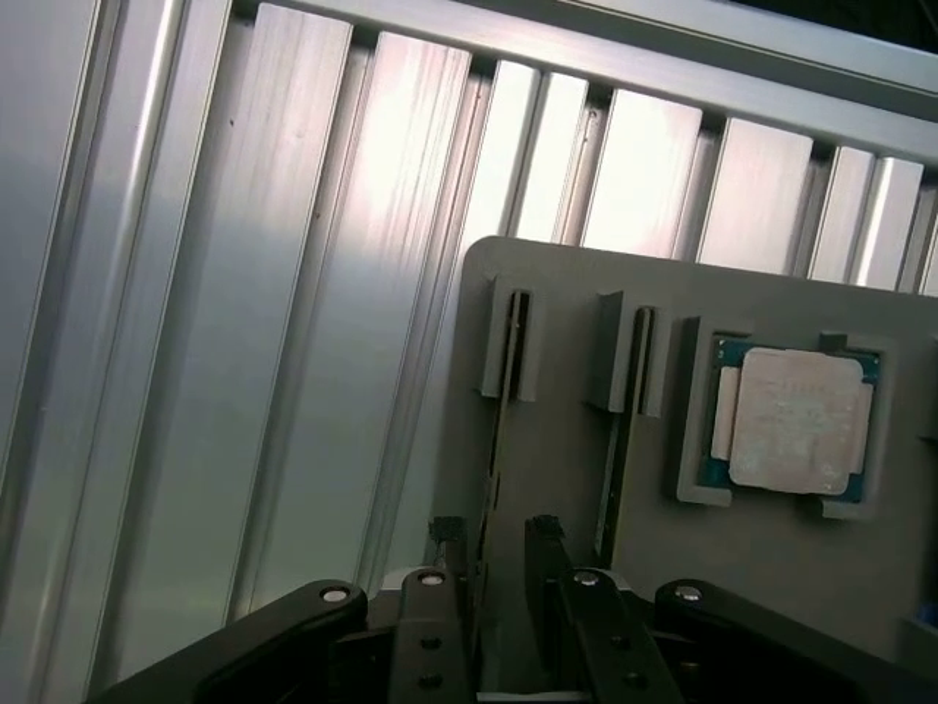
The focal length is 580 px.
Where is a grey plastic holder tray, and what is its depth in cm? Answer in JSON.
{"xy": [581, 373], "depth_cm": 18.6}
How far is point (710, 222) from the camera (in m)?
0.194
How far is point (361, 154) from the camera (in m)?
0.190
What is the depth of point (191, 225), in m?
0.188
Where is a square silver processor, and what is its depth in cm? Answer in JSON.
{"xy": [799, 424], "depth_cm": 17.5}
